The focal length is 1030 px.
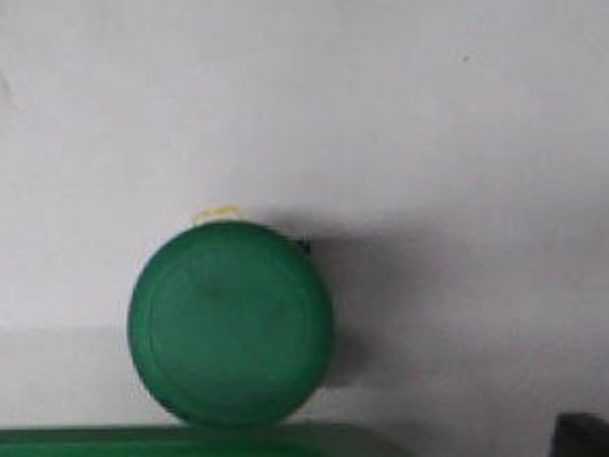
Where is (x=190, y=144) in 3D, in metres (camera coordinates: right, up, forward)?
(-0.030, 0.022, 0.271)

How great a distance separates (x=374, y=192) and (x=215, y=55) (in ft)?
0.180

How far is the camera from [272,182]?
0.270 metres

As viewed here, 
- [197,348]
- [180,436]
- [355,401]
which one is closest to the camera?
[197,348]

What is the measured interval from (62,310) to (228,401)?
3.51 inches

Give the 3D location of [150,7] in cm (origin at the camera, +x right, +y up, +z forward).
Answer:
(-4.1, 5.9, 27.4)

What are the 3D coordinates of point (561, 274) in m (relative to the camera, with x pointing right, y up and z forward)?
(0.064, -0.012, 0.270)

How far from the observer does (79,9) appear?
0.898 ft

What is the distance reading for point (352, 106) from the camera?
0.893 ft

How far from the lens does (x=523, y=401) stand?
0.877ft

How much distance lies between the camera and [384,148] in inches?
10.69

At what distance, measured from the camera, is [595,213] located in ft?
0.890

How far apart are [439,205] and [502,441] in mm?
61

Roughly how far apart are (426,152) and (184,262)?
0.099 meters

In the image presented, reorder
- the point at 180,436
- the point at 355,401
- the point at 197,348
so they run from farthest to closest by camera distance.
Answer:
the point at 355,401
the point at 180,436
the point at 197,348

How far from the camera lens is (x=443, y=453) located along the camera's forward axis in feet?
0.872

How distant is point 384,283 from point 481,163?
0.039 m

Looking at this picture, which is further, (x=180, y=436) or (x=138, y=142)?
(x=138, y=142)

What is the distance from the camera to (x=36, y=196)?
0.882 feet

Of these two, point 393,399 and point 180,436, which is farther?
point 393,399

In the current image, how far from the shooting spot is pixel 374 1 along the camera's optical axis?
0.901ft

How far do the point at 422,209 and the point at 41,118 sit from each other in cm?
10.3
